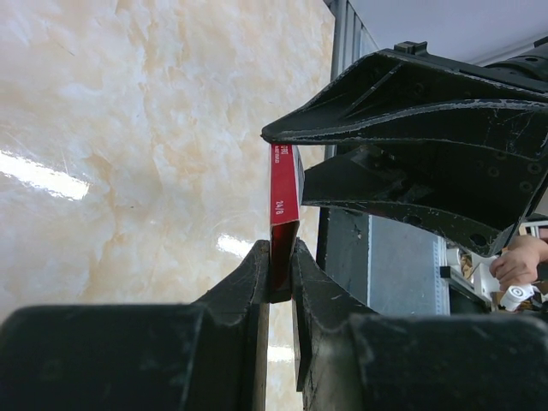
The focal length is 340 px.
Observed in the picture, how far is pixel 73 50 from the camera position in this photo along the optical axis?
229mm

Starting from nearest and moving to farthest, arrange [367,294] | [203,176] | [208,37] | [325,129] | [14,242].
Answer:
[325,129], [14,242], [203,176], [208,37], [367,294]

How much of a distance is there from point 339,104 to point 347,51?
18.66 inches

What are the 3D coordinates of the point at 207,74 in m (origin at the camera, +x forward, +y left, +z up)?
(0.325, 0.069, 0.128)

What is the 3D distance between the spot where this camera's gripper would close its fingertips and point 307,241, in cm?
27.1

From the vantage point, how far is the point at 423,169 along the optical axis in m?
0.19

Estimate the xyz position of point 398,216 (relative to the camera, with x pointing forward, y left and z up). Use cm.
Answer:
(18.2, -6.5, -0.6)

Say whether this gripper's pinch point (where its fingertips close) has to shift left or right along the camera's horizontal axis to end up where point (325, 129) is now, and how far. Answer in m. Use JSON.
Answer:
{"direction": "right", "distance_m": 0.022}

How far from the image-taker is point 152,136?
269 mm

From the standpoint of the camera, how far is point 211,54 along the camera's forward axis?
0.33 metres

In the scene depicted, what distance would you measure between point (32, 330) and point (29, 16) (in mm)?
260

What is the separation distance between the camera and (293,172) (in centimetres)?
13.8

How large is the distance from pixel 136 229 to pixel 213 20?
233 millimetres

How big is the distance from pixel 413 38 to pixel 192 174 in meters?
0.62

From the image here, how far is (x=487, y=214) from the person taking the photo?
16.5 centimetres

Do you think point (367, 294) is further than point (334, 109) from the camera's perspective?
Yes

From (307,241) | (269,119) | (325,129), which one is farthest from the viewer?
(307,241)

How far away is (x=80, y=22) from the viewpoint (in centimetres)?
23.6

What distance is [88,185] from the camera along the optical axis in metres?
0.23

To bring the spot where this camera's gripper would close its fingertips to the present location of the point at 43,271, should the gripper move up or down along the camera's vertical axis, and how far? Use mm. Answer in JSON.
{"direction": "down", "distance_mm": 20}

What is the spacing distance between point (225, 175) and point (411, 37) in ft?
1.92

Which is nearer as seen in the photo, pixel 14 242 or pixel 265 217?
pixel 14 242

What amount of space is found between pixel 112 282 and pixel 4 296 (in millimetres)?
59

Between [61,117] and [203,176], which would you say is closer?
[61,117]

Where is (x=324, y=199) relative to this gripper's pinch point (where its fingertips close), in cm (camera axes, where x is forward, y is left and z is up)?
(3.5, -2.4, 2.2)

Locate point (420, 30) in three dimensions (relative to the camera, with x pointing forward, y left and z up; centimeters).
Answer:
(67.3, -28.9, 35.7)

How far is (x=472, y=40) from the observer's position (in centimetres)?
68.3
